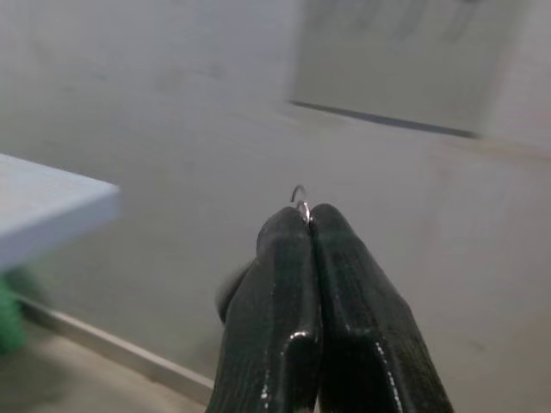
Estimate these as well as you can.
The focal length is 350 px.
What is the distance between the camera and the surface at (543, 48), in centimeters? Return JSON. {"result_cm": 46.4}
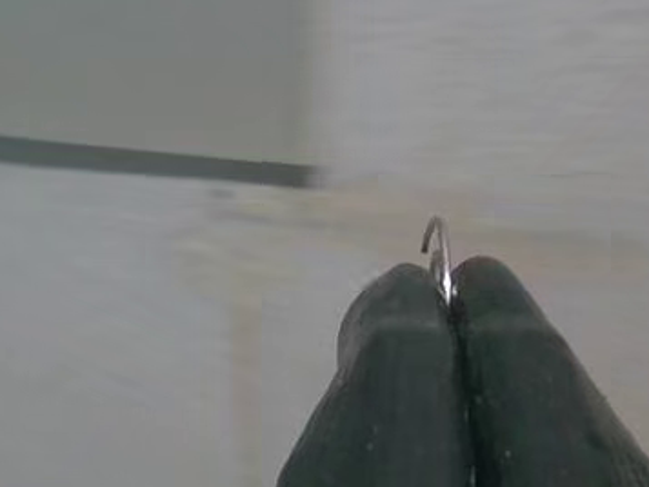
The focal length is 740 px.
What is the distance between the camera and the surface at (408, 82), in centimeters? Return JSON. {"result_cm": 25.1}
